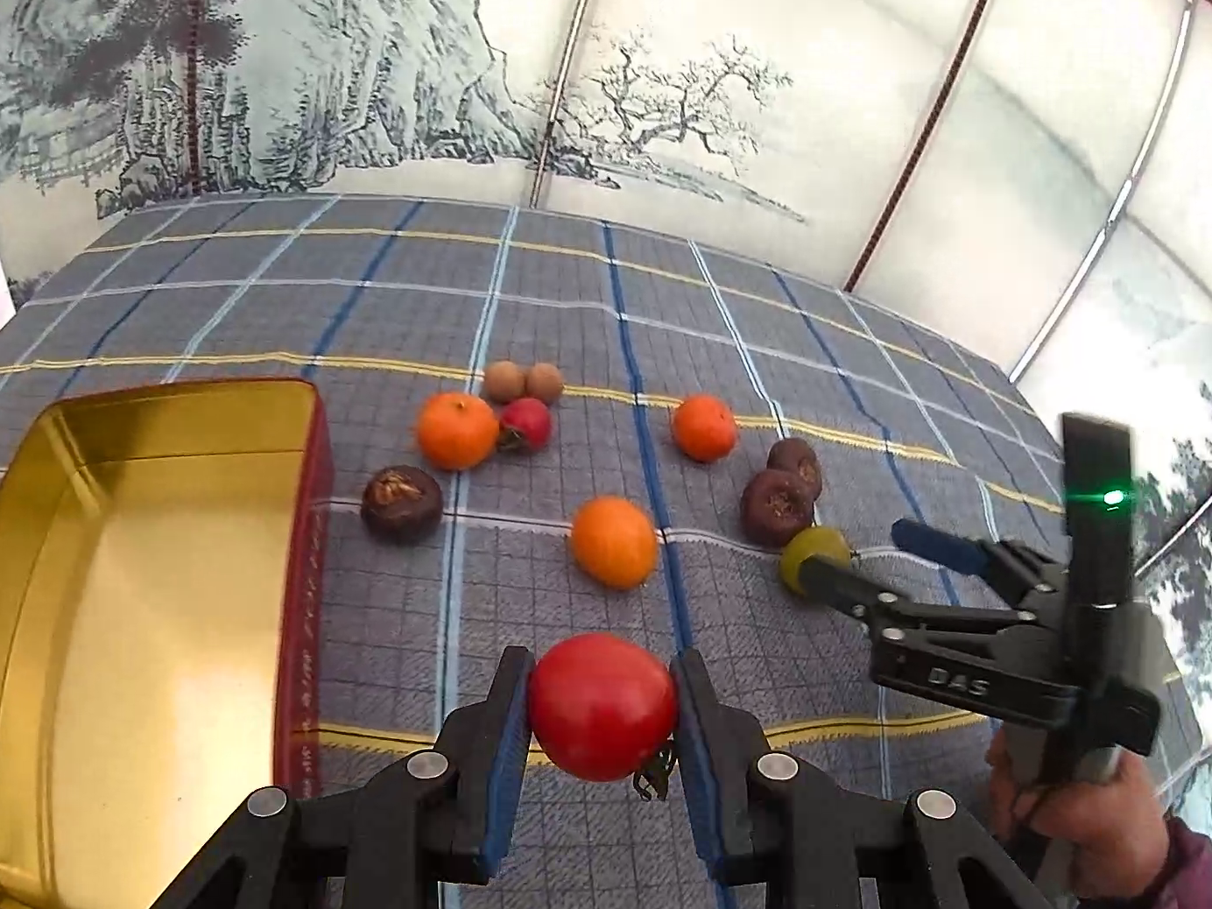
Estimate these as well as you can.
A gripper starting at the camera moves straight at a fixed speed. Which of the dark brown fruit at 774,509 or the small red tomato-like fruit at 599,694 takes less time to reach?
the small red tomato-like fruit
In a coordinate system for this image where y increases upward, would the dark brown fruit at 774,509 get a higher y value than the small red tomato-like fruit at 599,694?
yes
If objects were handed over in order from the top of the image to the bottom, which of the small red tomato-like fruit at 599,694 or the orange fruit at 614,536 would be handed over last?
the small red tomato-like fruit
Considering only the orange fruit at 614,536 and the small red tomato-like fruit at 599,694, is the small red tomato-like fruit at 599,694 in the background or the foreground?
the foreground
